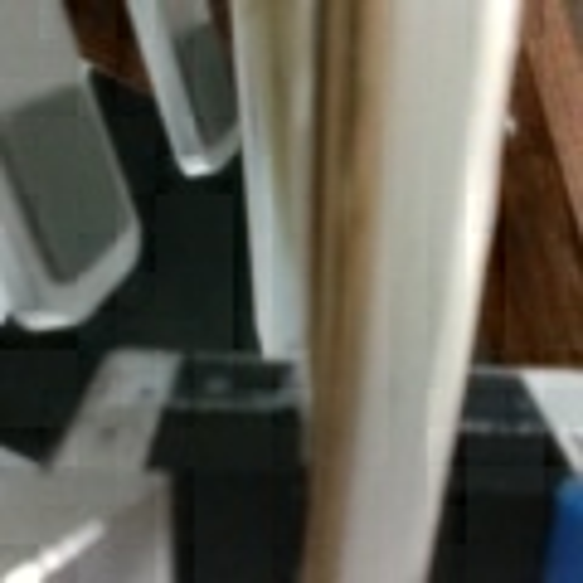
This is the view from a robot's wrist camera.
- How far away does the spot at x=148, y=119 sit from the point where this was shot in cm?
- About 67.5 cm from the camera.
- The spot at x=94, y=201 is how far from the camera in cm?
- Maybe 8.7 cm.
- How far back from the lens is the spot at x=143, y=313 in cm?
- Estimated at 70.1 cm.
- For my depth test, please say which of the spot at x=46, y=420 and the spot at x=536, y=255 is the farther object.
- Probably the spot at x=46, y=420.
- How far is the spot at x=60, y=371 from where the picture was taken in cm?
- I'd say 63.6 cm.
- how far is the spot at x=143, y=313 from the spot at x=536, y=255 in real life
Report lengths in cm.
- Looks like 49.7 cm.
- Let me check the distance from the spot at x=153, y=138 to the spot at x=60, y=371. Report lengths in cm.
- Somewhere around 22.6 cm.
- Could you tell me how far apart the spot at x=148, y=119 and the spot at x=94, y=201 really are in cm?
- I get 62.4 cm.
